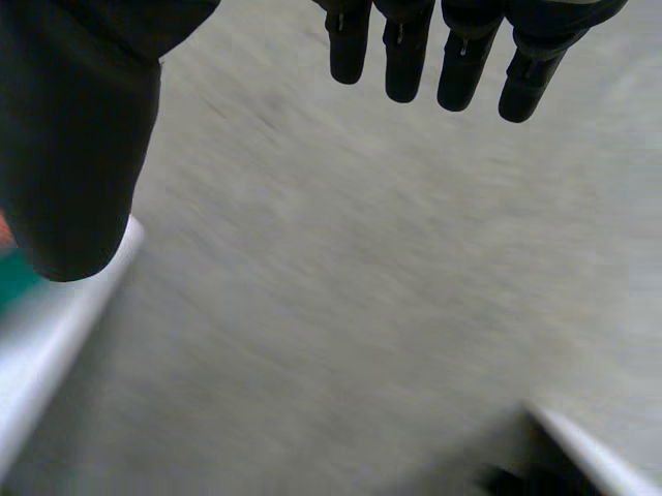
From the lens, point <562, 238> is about 812 millimeters away.
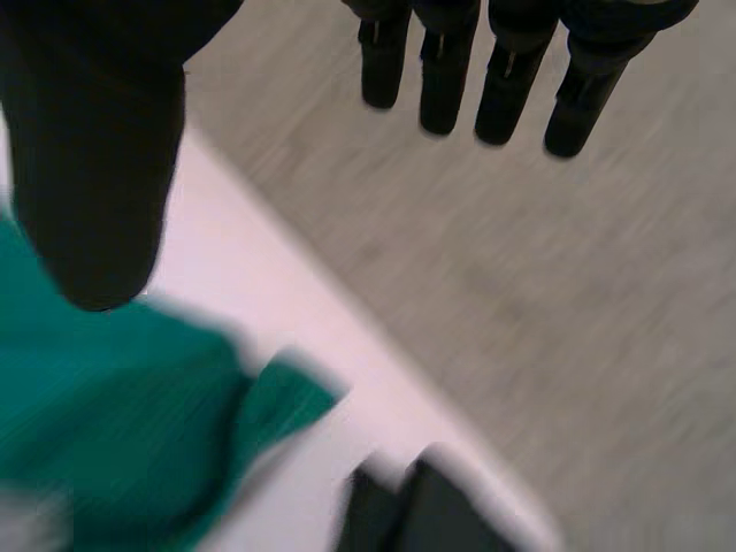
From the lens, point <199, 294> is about 404 millimeters away.
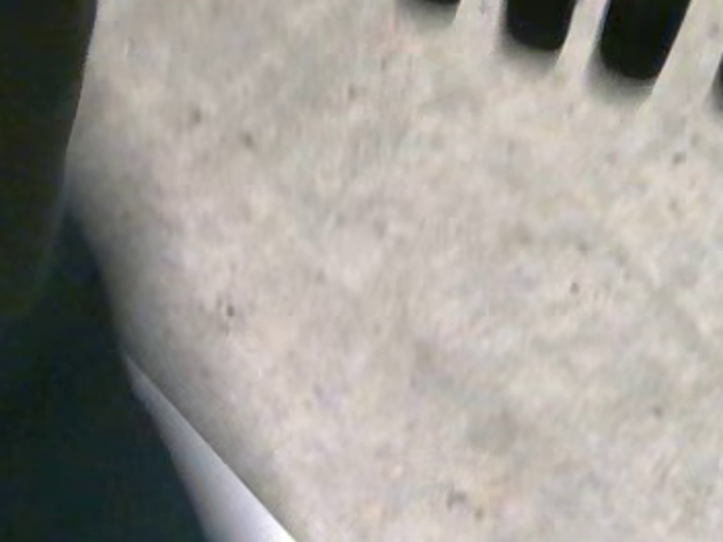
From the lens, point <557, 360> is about 532 millimeters away.
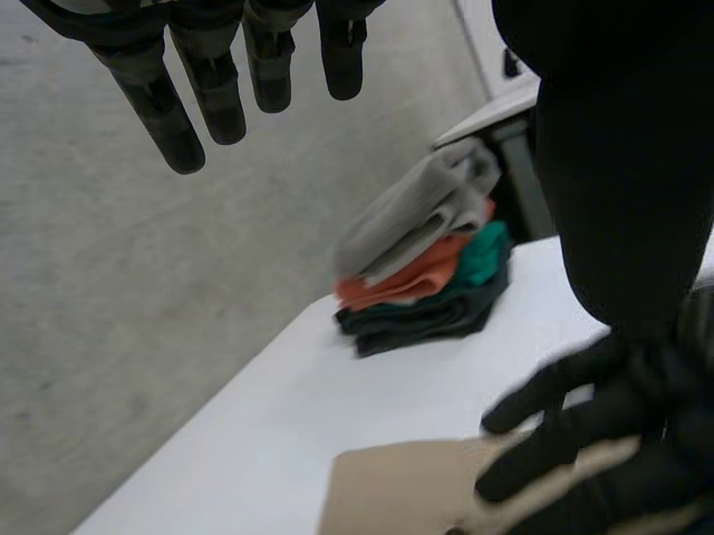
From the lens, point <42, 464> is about 525 millimeters away.
